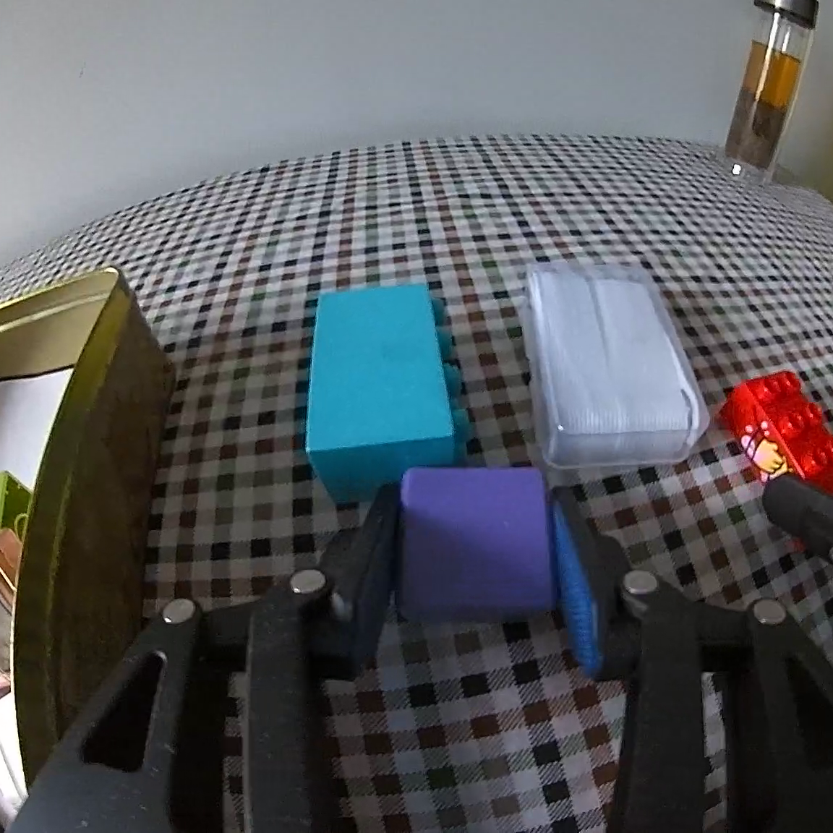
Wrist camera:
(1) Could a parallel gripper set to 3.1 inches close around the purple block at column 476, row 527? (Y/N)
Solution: Y
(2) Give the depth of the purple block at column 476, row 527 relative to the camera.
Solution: Approx. 104 millimetres
